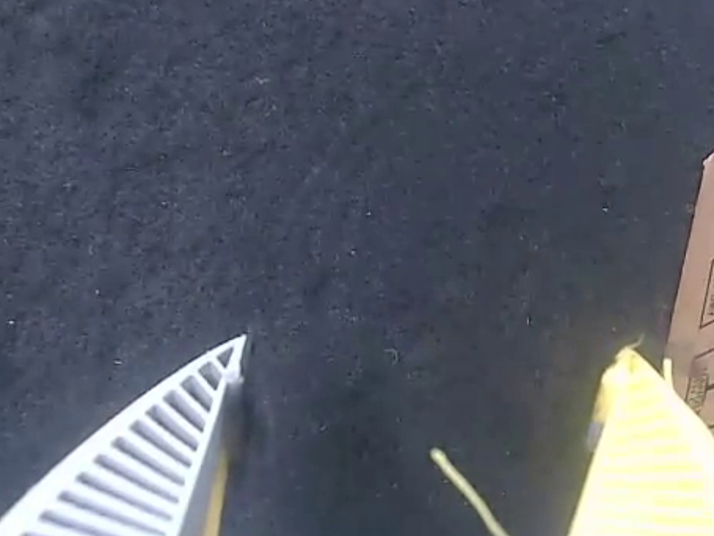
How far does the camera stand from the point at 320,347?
175 millimetres

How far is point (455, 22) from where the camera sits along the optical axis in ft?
0.738

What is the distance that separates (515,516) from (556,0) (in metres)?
0.164

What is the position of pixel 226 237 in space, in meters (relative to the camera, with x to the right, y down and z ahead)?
(-0.033, -0.008, 0.180)

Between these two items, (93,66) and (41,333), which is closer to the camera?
(41,333)

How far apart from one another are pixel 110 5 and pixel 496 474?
163 mm

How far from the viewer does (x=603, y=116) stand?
0.222 metres

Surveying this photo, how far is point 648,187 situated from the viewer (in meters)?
0.215

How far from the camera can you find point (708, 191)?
0.214 metres

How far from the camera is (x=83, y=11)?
19.8 cm

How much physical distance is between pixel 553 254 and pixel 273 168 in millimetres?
80

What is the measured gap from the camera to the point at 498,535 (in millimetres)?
167

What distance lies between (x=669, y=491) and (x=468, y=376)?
0.277 ft

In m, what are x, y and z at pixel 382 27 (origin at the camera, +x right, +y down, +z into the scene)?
(0.008, -0.073, 0.218)

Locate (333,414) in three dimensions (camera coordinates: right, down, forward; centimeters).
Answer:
(-0.6, 3.5, 16.9)

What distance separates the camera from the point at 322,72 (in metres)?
0.207

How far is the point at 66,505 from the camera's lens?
3.55 inches

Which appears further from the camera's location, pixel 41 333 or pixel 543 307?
pixel 543 307

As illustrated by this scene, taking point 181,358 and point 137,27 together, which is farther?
point 137,27

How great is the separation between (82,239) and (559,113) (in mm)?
142

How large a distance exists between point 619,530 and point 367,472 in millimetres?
81
